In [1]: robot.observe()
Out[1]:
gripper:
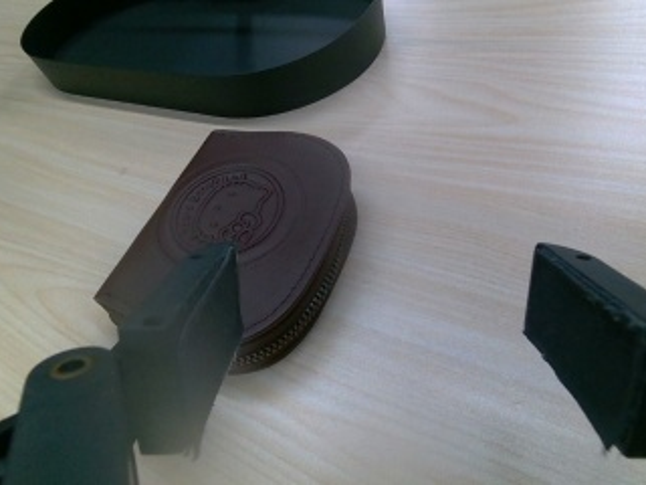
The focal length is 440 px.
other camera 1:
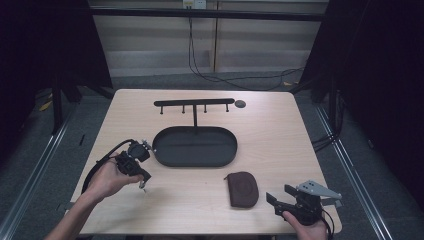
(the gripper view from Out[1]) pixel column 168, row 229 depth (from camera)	185 millimeters.
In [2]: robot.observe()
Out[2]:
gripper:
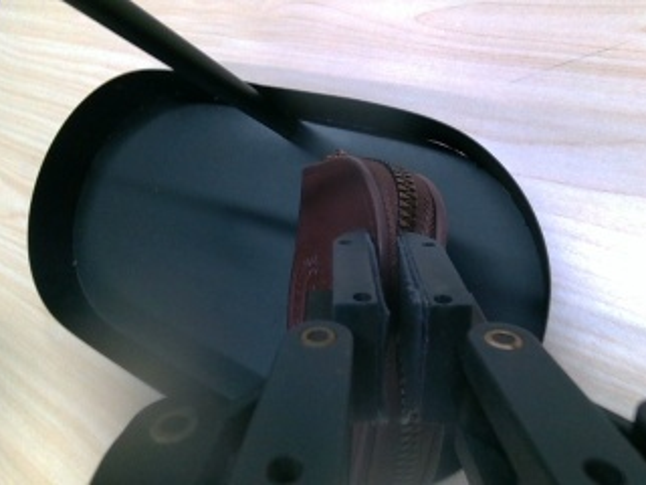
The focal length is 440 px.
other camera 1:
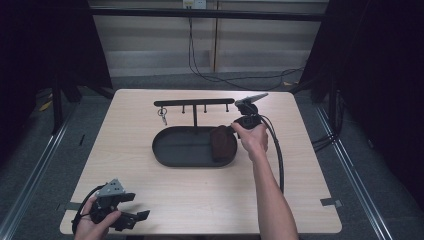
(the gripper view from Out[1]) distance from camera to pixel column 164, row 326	68 millimeters.
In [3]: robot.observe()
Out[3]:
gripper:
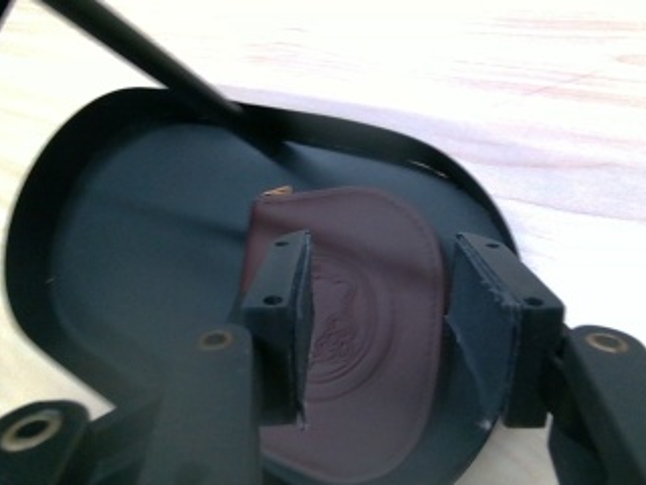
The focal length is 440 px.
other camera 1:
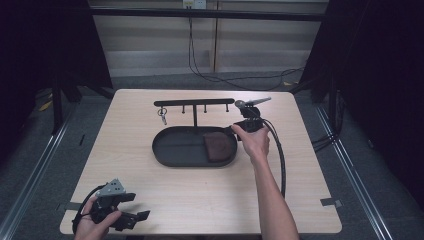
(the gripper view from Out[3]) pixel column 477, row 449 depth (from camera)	146 millimeters.
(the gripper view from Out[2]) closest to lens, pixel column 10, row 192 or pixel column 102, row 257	Pixel column 102, row 257.
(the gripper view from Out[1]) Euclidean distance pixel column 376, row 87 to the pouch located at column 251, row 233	136 millimeters.
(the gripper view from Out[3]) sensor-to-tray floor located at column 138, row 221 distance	266 millimeters.
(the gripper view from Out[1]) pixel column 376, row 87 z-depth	259 millimeters.
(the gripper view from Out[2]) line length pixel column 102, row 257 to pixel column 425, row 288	256 millimeters.
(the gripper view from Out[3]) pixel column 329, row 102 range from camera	230 millimeters.
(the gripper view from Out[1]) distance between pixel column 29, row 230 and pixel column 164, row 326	230 millimeters.
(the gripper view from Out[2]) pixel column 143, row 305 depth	260 millimeters.
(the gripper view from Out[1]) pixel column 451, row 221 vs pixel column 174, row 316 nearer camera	Pixel column 174, row 316.
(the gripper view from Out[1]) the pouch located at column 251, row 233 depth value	175 millimeters.
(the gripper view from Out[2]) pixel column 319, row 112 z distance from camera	215 millimeters.
